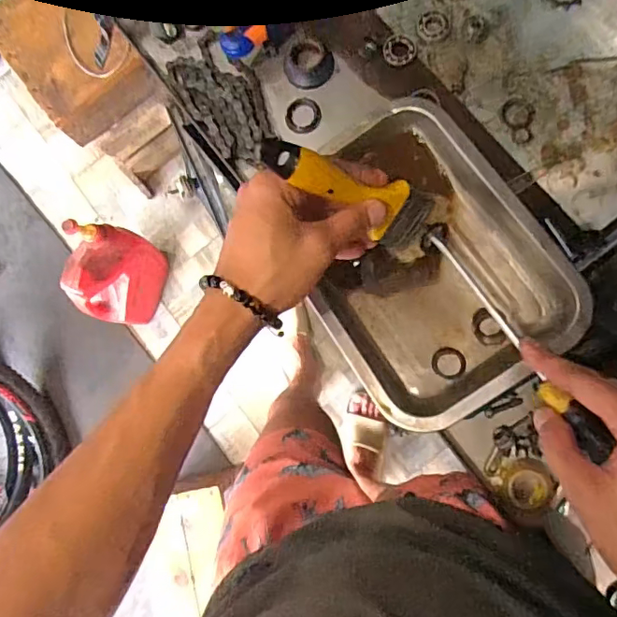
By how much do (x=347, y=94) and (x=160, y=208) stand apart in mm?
1064

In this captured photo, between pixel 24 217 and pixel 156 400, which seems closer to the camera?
pixel 156 400

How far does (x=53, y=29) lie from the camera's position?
1062 millimetres

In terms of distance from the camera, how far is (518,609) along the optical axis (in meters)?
0.303

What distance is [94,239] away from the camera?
1.154 meters

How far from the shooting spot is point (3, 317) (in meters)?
1.553

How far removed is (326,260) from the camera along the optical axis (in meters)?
0.346

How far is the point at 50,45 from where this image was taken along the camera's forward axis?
1.068 metres

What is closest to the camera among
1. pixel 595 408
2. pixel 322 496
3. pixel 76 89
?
pixel 595 408

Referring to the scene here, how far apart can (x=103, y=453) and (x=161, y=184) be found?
1252mm

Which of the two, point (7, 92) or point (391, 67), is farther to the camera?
point (7, 92)

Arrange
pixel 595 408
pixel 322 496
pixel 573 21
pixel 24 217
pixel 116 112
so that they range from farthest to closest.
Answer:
pixel 24 217
pixel 116 112
pixel 322 496
pixel 573 21
pixel 595 408

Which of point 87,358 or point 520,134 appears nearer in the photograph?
point 520,134

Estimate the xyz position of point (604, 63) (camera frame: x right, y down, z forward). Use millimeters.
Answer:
(266, -220, 473)

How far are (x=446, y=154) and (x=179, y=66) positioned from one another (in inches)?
10.90

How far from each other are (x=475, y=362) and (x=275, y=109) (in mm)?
304

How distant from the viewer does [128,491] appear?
0.303 meters

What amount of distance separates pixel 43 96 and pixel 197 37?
0.712 meters

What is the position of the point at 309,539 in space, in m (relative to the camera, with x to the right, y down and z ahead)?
(0.001, 0.196, 0.446)

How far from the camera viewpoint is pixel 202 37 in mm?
528

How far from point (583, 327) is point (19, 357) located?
1.546m

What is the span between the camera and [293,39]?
0.508m

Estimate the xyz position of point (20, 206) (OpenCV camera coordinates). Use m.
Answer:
(-0.819, -0.291, 1.495)
